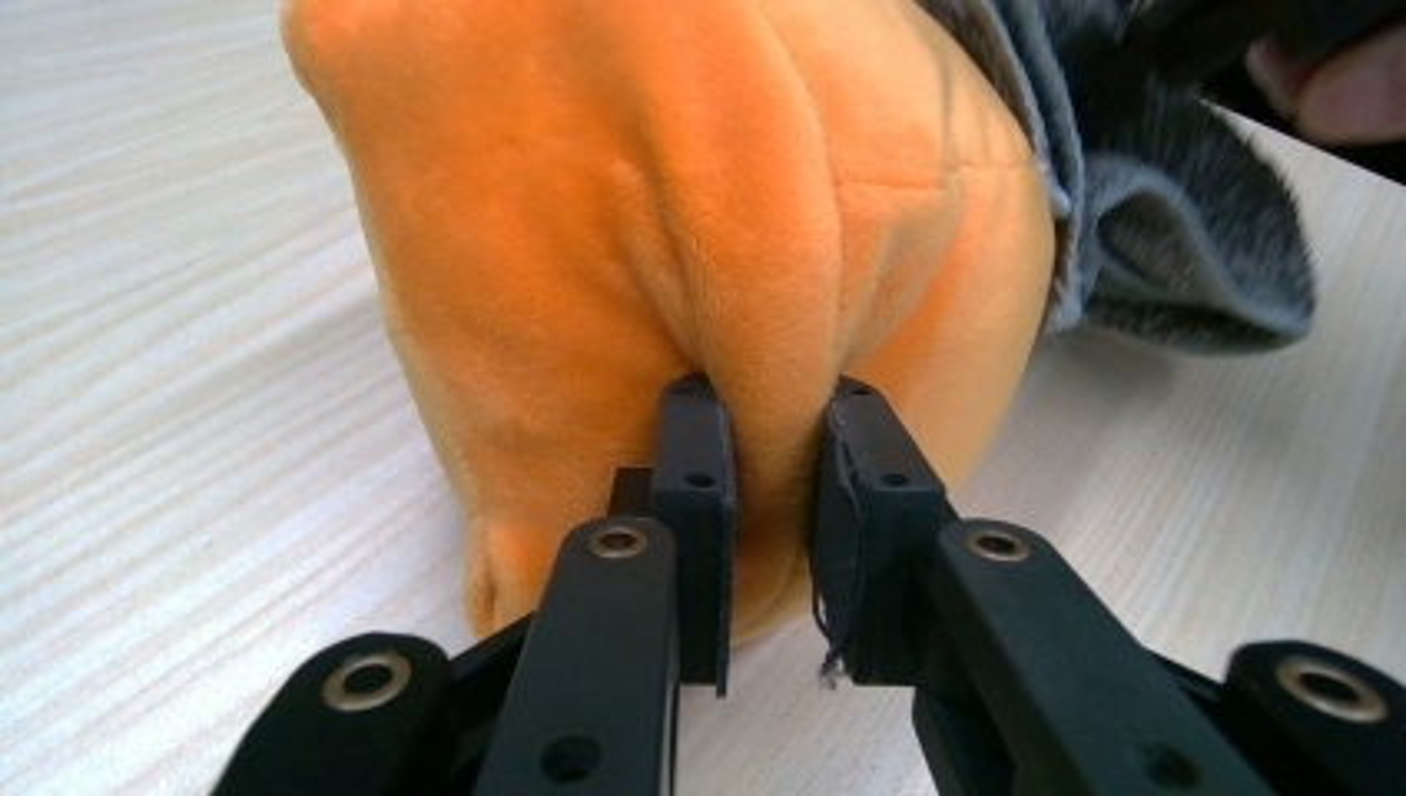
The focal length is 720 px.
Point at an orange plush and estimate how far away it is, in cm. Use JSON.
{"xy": [711, 187], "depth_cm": 8.5}
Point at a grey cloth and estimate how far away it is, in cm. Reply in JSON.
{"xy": [1185, 270], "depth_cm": 16.3}
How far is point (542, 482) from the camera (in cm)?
10.2
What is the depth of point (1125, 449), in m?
0.197
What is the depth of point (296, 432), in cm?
16.7
